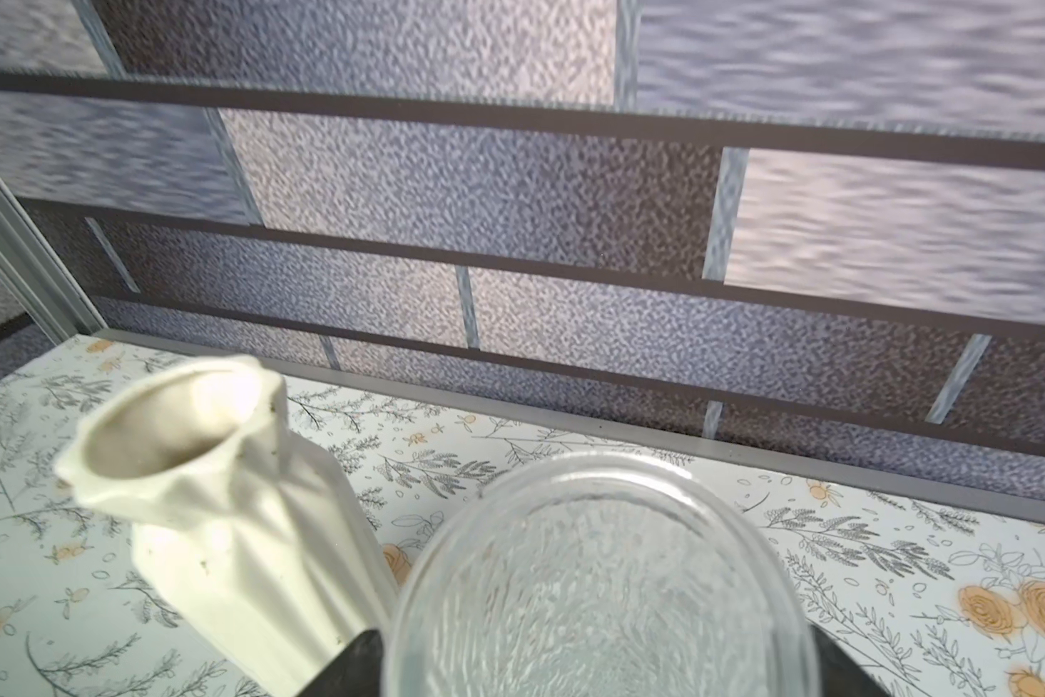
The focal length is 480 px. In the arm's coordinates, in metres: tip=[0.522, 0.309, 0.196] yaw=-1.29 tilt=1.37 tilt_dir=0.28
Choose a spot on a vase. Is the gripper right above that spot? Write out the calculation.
Vase: at (256, 548)
Spot straight below the gripper: below the image
Error right in the image ≈ -0.099 m
Error up in the image ≈ 0.040 m
Image right, in the arm's axes = (cos(yaw), sin(yaw)) = (cos(-1.29), sin(-1.29)) = (0.277, -0.961)
Image up, in the arm's axes = (-sin(yaw), cos(yaw)) = (0.961, 0.277)
Move = error right × image right + error up × image up = -0.099 × (0.277, -0.961) + 0.040 × (0.961, 0.277) = (0.011, 0.106) m
New position = tip + move = (0.522, 0.309) + (0.011, 0.106) = (0.533, 0.415) m
Length of the move = √(0.011² + 0.106²) = 0.107 m
Lined up (within 0.02 m)? 0.107 ≥ 0.02, so no
